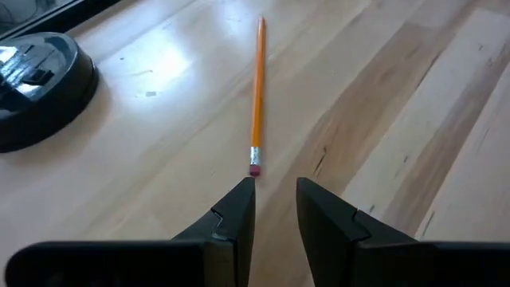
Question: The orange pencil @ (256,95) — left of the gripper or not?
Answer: Yes

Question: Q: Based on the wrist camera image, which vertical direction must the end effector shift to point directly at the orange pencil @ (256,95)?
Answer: Up

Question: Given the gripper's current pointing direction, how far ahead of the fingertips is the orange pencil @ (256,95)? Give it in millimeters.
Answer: 116 millimeters

